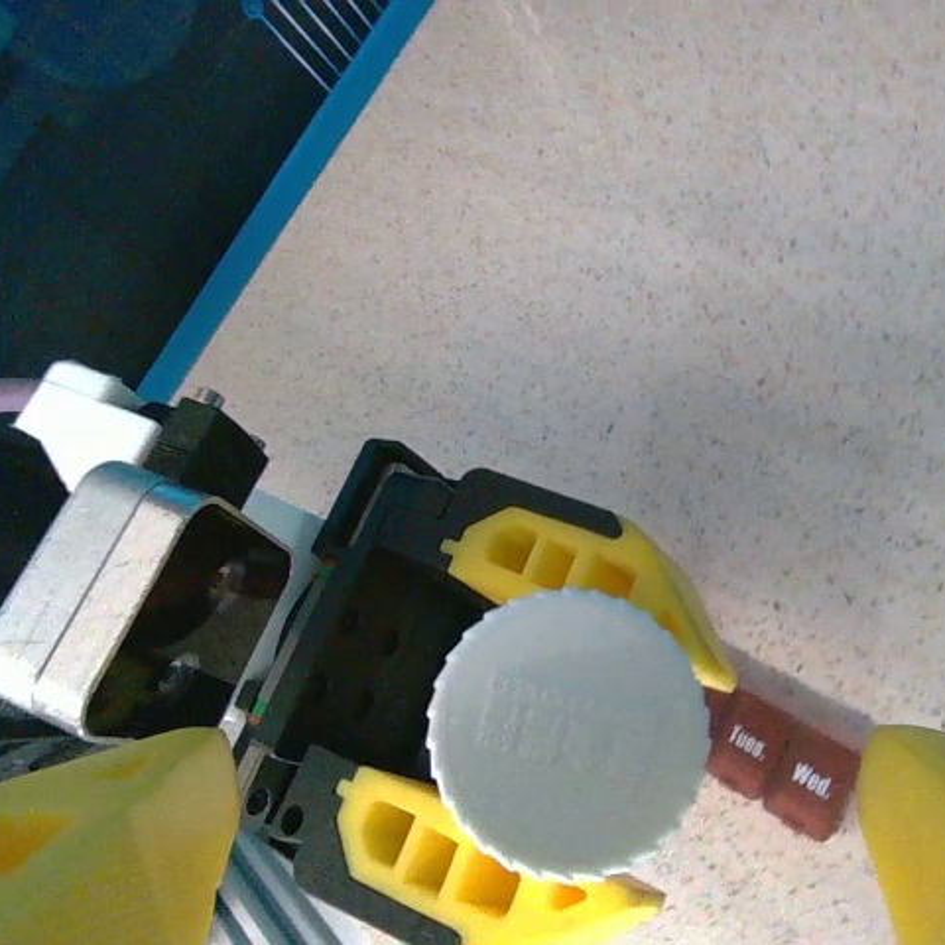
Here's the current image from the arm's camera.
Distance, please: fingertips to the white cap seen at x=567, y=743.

I estimate 1.7 centimeters.

